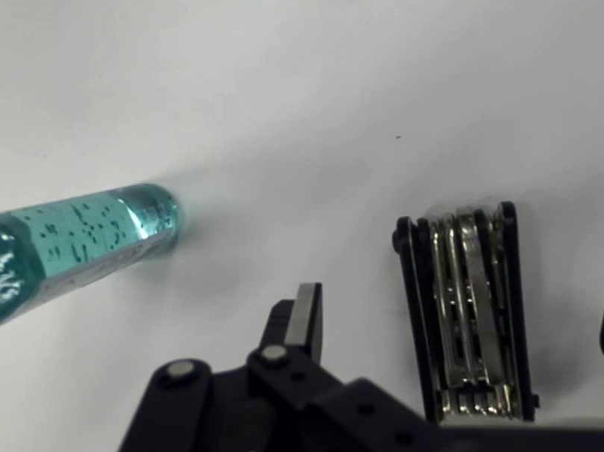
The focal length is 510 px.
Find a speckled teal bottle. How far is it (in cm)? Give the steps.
Position in the image: (44, 249)
Opposite edges: (39, 204), (69, 291)
Size in pixels = √((69 − 39)² + (291 − 204)²) = 92 px
Real size ≈ 2.9 cm
Depth = focal length × real size ÷ size in pixels = 510 × 2.9 ÷ 92 = 16.1 cm
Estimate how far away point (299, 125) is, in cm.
21.1
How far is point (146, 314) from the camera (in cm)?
24.5
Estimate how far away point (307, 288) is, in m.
0.160
